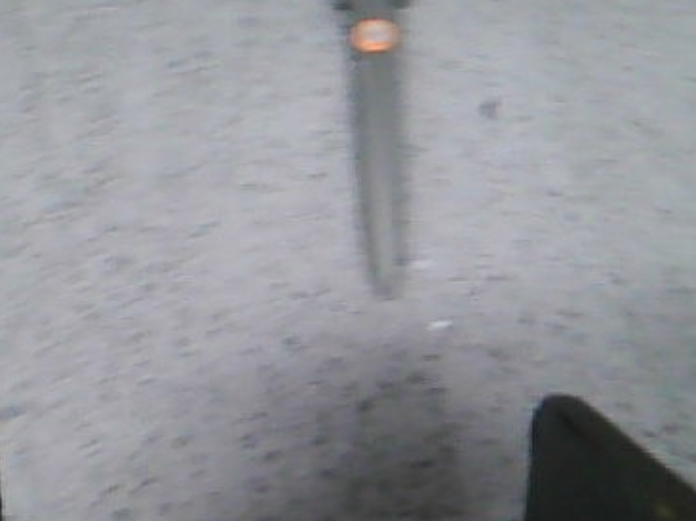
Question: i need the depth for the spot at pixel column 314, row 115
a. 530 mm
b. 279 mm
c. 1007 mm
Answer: b

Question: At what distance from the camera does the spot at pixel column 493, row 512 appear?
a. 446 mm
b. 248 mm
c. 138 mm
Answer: b

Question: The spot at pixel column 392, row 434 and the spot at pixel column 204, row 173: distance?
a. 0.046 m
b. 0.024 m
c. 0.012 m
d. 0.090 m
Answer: d

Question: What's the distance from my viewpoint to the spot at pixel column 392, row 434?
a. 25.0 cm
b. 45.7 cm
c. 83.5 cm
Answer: a

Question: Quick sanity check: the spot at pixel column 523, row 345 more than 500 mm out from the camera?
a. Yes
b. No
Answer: b

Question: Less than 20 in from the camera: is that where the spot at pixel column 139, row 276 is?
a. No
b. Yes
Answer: b

